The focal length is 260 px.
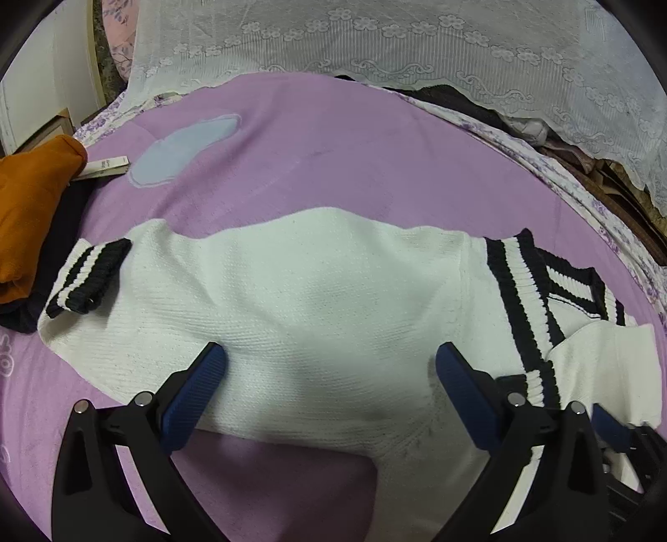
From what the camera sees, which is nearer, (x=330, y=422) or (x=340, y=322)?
(x=330, y=422)

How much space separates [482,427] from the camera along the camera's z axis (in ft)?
0.21

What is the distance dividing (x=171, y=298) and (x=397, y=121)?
337 mm

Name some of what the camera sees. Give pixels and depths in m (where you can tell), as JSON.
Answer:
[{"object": "white lace cover", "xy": [375, 50]}, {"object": "striped cuff", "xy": [90, 277]}, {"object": "white knit sweater", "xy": [317, 292], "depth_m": 0.133}, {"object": "small white box", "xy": [106, 165]}, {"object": "purple sheet", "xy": [334, 159], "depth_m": 0.227}, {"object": "orange garment", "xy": [29, 209]}]

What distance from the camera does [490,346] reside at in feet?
0.42

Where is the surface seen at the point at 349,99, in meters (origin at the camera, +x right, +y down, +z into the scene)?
(0.029, -0.262, 0.324)

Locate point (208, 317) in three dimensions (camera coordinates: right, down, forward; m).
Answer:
(-0.060, 0.022, 0.115)

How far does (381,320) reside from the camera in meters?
0.13

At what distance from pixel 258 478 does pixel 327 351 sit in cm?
7.1

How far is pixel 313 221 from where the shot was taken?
0.15 metres

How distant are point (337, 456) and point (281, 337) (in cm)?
6.3

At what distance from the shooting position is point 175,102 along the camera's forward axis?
38.9cm

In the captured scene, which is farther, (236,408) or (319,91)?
(319,91)

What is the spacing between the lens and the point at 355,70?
0.43 meters

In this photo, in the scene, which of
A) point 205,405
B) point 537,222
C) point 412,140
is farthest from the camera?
point 412,140

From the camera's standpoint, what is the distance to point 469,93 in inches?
14.85

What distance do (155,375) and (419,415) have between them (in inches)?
5.15

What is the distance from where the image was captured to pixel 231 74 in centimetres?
45.5
